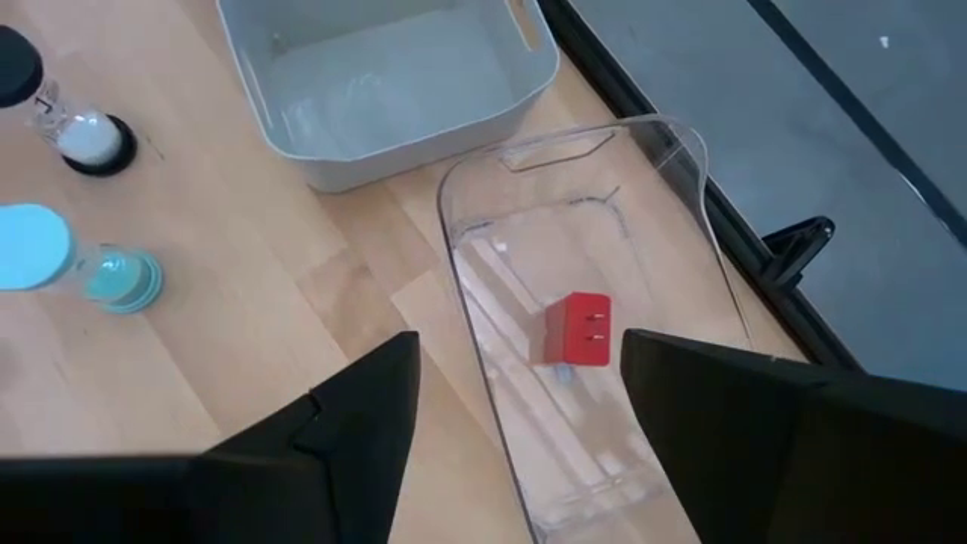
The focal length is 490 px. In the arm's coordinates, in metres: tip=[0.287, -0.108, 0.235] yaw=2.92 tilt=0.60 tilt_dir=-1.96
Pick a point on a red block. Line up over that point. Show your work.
Red block: at (576, 328)
Spot straight below the gripper: (456, 377)
Offset right in the picture ≈ 0.073 m
Offset up in the picture ≈ 0.030 m
Picture right, in the arm's axes = (cos(yaw), sin(yaw)) = (cos(2.92), sin(2.92)) = (-0.976, 0.220)
Picture up, in the arm's axes = (-sin(yaw), cos(yaw)) = (-0.220, -0.976)
Move = offset right × picture right + offset up × picture up = 0.073 × (-0.976, 0.220) + 0.030 × (-0.220, -0.976) = (-0.078, -0.013) m
Goal = tip + move = (0.287, -0.108) + (-0.078, -0.013) = (0.209, -0.121) m
Length of the move = √((-0.078)² + (-0.013)²) = 0.079 m
Lined up before the move (within 0.02 m)? 0.079 ≥ 0.02, so no
